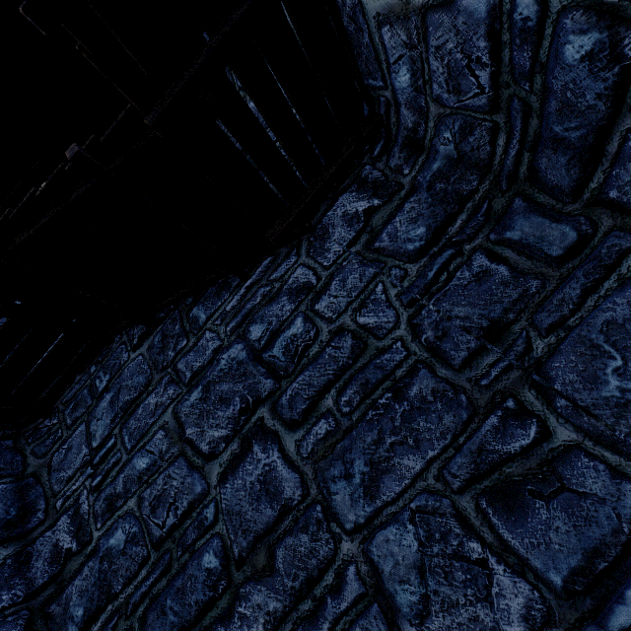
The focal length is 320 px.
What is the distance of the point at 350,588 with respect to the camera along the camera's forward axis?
2.02 m

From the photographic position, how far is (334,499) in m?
2.25

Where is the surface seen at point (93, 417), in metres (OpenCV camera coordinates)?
(-2.75, 1.26, 3.90)

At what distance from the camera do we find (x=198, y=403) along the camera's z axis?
3.18 m

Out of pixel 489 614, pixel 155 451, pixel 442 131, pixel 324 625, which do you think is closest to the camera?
pixel 489 614

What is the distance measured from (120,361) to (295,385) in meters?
2.68

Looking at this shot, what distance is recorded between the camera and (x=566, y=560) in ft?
5.32

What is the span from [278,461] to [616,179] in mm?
2974

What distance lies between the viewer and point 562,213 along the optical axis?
7.09 feet

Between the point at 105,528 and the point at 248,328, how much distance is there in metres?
2.46

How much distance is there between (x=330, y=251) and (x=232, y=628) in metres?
3.08

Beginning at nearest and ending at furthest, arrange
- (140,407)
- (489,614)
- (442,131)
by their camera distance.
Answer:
(489,614), (442,131), (140,407)

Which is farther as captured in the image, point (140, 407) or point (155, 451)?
point (140, 407)

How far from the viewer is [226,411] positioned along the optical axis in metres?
2.98

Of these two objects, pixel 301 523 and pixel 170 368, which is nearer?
pixel 301 523

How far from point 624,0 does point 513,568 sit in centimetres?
270

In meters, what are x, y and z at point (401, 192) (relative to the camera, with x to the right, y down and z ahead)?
(0.81, -1.15, 2.95)

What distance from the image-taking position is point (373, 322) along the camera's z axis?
261 centimetres

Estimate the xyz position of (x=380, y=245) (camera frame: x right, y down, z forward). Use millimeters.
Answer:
(583, -628, 2850)

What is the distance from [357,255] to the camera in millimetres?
2920

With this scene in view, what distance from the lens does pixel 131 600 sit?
2.72 metres

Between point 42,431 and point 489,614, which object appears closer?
point 489,614

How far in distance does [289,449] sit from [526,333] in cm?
193
